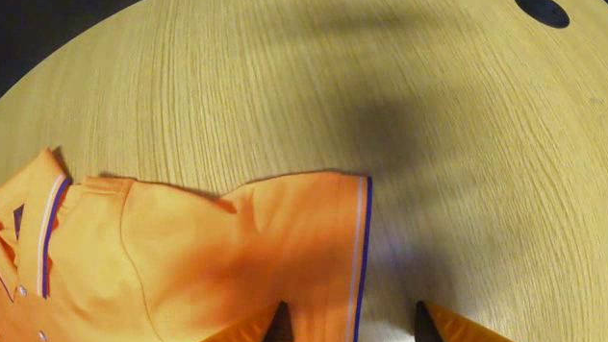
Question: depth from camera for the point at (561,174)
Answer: About 12.4 cm from the camera.

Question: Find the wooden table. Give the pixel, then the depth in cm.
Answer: (497,165), 13.3 cm

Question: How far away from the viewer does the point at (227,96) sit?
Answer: Roughly 17.1 cm.

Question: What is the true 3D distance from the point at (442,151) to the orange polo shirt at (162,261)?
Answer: ~16.3 cm

